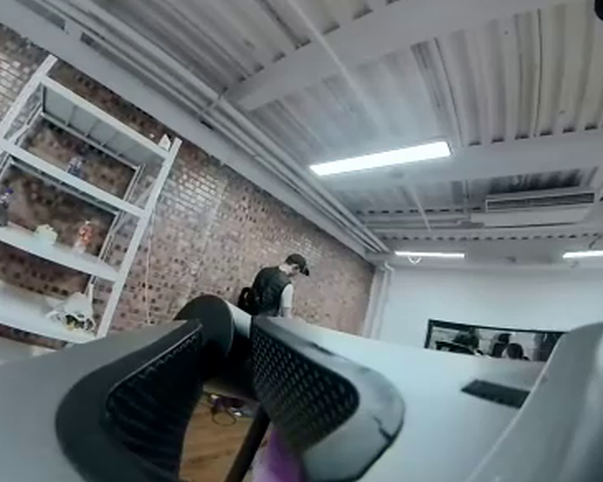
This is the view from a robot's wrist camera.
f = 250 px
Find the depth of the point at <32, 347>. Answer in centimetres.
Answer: around 111.2 centimetres
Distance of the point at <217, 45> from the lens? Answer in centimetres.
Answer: around 161.2 centimetres
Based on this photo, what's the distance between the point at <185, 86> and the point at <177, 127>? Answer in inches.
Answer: around 17.1 inches
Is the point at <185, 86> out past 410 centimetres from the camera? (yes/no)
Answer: no
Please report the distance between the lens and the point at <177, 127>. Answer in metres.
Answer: around 1.952 metres
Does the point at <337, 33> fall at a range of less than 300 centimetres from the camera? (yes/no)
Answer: yes
